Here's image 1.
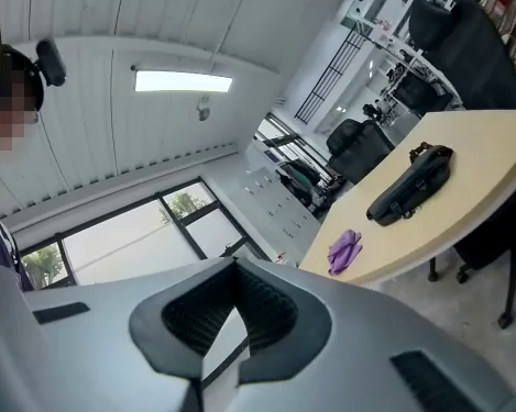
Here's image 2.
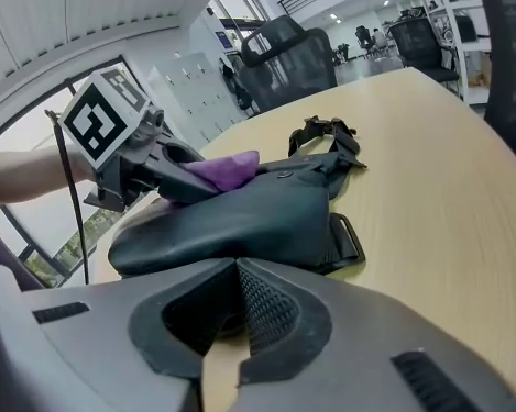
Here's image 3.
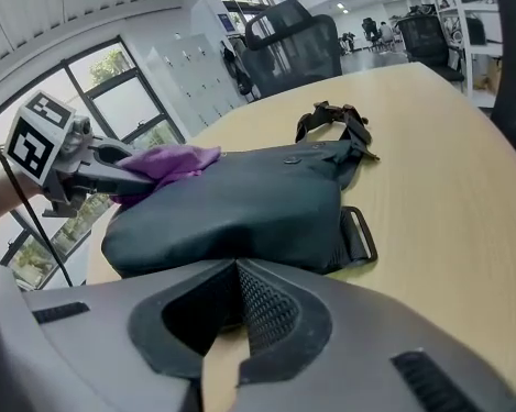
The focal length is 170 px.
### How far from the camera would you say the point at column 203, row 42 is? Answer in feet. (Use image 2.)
roughly 7.1 feet

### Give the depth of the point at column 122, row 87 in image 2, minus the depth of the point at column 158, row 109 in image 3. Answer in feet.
-6.5 feet

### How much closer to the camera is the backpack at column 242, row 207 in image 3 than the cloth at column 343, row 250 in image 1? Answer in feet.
1.5 feet

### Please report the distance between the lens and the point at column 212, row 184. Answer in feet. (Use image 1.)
roughly 10.2 feet

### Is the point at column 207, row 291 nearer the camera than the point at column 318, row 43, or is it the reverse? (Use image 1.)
the point at column 207, row 291

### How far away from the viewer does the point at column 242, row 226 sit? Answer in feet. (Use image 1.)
roughly 10.2 feet

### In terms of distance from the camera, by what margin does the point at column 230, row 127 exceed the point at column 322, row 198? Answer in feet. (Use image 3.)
roughly 1.5 feet

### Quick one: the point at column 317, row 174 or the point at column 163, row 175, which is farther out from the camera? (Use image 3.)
the point at column 163, row 175

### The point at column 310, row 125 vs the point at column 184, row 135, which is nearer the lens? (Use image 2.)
the point at column 310, row 125

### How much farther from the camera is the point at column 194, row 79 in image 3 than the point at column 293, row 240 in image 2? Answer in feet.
5.2 feet

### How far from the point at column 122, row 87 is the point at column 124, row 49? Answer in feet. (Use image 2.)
roughly 10.0 feet

